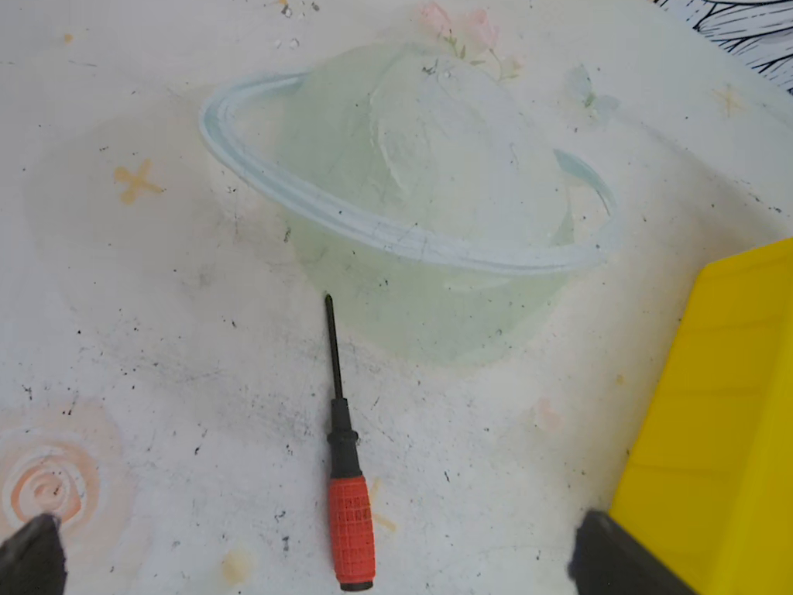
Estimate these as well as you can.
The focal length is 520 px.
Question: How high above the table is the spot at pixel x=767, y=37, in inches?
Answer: Its height is 0.9 inches.

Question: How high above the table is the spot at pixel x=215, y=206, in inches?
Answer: It's 0.0 inches up.

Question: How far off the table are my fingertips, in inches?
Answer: The drop is 6.0 inches.

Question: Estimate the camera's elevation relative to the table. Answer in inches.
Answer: It's 9.9 inches up.

